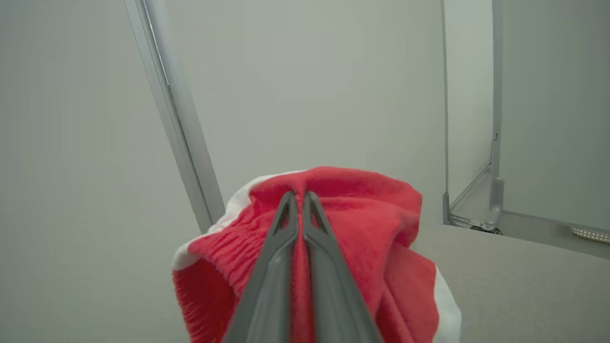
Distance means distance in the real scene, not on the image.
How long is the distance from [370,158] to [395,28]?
1.622 feet

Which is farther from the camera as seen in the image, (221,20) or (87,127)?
(221,20)

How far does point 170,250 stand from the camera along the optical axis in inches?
19.34

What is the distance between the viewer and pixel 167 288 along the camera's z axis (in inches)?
19.42

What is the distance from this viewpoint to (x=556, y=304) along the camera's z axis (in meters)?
0.333

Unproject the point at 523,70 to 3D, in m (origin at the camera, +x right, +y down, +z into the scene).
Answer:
(0.839, -0.428, 0.850)

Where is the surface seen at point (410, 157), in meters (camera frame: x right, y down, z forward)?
(0.441, -0.103, 0.974)

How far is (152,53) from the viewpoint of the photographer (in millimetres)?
440

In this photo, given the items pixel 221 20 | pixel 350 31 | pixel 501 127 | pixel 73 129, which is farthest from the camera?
pixel 501 127

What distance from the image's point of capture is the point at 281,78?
23.62 inches

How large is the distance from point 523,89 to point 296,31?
960mm

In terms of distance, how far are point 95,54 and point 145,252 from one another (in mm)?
380

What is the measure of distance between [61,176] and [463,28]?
1.384 meters

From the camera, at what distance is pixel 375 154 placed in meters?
0.842

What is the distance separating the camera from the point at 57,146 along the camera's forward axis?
368mm

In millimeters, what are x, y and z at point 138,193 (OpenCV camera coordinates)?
(-328, 23, 449)

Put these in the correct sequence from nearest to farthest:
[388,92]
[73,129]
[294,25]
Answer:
[73,129] → [294,25] → [388,92]

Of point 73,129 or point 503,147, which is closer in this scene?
point 73,129

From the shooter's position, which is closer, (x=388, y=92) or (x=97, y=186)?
(x=97, y=186)

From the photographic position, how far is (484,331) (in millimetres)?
327

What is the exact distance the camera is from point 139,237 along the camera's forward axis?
455 mm

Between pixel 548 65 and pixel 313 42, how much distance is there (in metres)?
0.803

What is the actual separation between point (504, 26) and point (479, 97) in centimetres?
36.4
